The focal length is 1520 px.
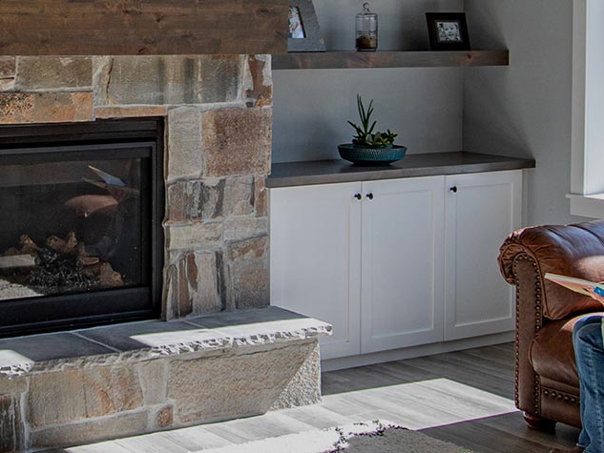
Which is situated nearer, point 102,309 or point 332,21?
point 102,309

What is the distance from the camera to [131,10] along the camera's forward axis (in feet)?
15.5

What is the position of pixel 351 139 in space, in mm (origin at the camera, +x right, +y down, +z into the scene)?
(195, -348, 6150)

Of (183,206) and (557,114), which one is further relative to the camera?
(557,114)

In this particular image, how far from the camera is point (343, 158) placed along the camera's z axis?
19.5 feet

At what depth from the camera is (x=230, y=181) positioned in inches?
204

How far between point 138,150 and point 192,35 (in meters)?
0.42

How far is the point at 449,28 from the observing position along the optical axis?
20.3 feet

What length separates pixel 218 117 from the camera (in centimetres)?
510

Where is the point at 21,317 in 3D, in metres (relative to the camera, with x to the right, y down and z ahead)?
(-0.90, 0.29, 4.82)

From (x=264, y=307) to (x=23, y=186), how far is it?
3.34 ft

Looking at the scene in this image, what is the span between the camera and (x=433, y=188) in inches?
231

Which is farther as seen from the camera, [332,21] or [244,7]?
[332,21]

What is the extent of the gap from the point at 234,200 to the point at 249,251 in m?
0.20

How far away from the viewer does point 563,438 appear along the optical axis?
15.6ft

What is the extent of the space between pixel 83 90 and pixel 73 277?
632 mm

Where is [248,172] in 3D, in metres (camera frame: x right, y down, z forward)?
(-0.18, -0.19, 5.21)

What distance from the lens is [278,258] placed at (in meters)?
5.48

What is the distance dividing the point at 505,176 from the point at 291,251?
3.48 ft

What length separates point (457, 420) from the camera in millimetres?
5004

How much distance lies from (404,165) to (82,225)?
1444 millimetres
